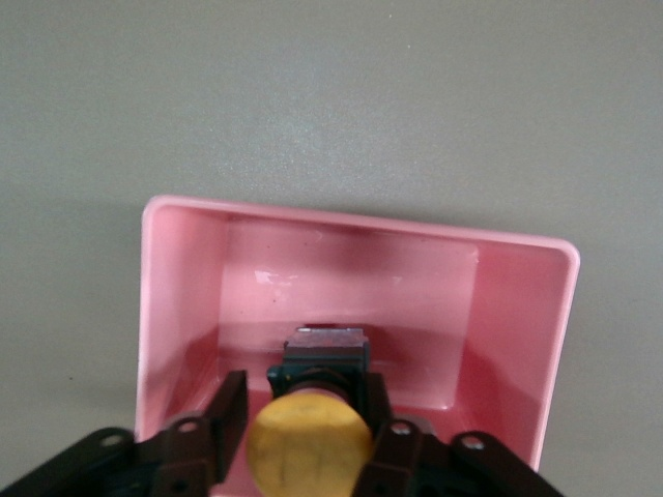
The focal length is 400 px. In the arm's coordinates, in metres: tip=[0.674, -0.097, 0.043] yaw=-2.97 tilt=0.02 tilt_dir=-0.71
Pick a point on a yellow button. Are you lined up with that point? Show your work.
Yellow button: pixel (311, 443)
Where the gripper would land: (307, 395)
Offset right in the picture ≈ 0.005 m
Offset up in the picture ≈ 0.010 m (as if seen from straight overhead; perspective puts the point's pixel below the landing spot)
Picture right, in the arm's axes = (cos(yaw), sin(yaw)) = (cos(-2.97), sin(-2.97)) = (-0.985, -0.171)
Picture up, in the arm's axes = (-sin(yaw), cos(yaw)) = (0.171, -0.985)
Move = offset right × picture right + offset up × picture up = 0.005 × (-0.985, -0.171) + 0.010 × (0.171, -0.985) = (-0.003, -0.011) m
New position = tip + move = (0.674, -0.097) + (-0.003, -0.011) = (0.671, -0.108) m
Distance to move = √((-0.003)² + (-0.011)²) = 0.011 m
Lined up (within 0.02 m)? 0.011 < 0.02, so yes
